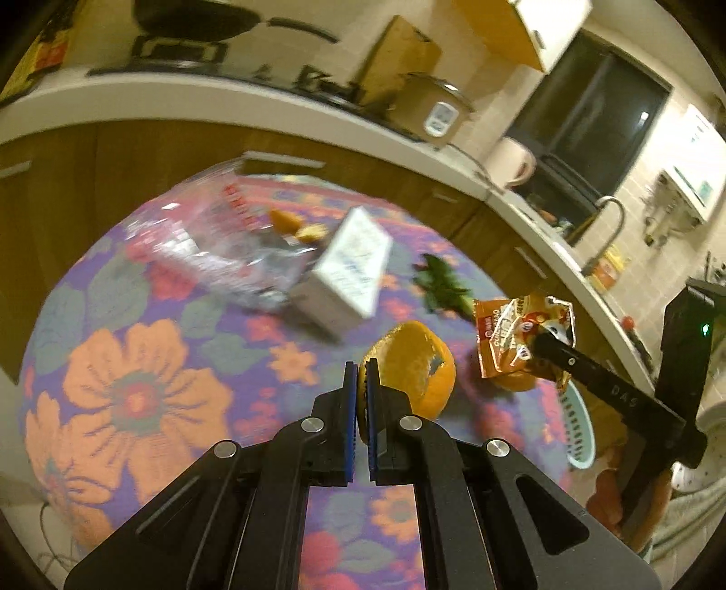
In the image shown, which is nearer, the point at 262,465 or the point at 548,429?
the point at 262,465

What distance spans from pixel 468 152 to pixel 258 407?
1.469m

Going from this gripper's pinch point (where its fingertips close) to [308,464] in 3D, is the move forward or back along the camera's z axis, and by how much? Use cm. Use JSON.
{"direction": "back", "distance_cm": 6.6}

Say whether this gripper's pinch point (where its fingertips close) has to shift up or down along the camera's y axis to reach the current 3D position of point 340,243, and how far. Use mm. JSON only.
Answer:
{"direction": "up", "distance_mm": 83}

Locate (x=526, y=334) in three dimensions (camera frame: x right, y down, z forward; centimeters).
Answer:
(13.3, 2.7, 19.9)

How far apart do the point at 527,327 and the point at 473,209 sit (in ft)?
2.603

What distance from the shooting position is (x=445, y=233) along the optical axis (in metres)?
0.905

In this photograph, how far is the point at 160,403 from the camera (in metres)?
0.123

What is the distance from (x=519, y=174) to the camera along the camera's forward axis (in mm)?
939

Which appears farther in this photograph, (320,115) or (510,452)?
(320,115)

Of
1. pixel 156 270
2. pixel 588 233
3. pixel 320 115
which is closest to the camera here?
pixel 156 270

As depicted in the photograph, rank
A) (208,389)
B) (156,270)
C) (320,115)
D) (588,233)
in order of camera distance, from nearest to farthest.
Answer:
(208,389) → (156,270) → (320,115) → (588,233)

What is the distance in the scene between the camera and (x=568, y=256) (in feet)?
3.484

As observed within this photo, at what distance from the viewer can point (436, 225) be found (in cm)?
84.1

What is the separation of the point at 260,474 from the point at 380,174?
57.4 cm

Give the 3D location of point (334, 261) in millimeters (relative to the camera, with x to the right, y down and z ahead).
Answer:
(-22, -30, 209)

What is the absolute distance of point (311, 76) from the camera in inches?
20.87

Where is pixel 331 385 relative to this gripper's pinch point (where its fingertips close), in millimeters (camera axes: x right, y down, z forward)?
(-22, 25, 60)

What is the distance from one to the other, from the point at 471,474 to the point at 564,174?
1.621 metres

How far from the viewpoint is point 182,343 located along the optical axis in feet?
0.506

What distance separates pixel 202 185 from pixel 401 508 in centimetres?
27.2

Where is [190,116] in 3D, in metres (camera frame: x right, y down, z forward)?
(-0.214, -0.228, 0.240)

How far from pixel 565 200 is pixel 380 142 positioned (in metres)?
1.238

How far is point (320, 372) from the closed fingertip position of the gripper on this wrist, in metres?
0.072

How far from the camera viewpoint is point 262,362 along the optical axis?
0.580 feet

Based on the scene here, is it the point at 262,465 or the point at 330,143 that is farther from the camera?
the point at 330,143

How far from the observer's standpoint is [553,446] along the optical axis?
0.807ft
